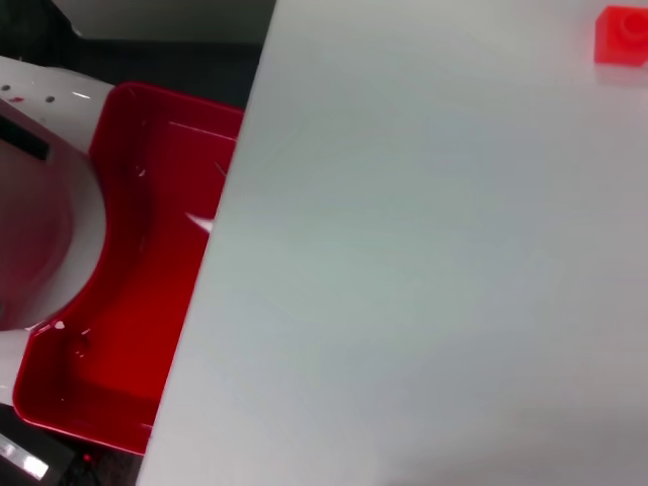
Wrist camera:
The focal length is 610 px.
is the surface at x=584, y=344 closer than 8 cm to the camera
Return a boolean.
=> false
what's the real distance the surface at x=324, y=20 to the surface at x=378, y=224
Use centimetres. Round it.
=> Looks like 7 cm.
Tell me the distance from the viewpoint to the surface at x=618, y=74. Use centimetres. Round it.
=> The surface at x=618, y=74 sits about 20 cm away.
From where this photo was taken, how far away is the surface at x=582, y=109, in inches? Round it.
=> I'd say 8 in.
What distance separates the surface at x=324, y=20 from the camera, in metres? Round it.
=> I'd estimate 0.21 m.
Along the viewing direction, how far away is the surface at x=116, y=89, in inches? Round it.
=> It's 25 in away.
